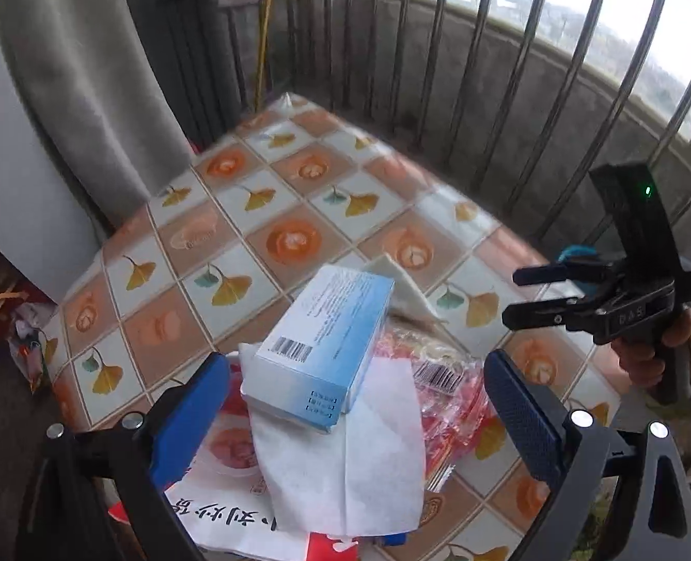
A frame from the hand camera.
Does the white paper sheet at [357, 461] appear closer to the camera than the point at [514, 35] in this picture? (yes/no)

Yes

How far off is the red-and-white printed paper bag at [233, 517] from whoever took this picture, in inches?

The depth is 5.7 in.

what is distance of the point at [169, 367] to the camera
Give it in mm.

Roughly 290 mm.

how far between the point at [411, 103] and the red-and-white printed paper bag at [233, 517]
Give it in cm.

Roughly 129.6 cm in a straight line.

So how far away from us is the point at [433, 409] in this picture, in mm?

I'd estimate 210 mm.

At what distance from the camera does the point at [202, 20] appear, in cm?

Roughly 52.3 cm from the viewpoint.

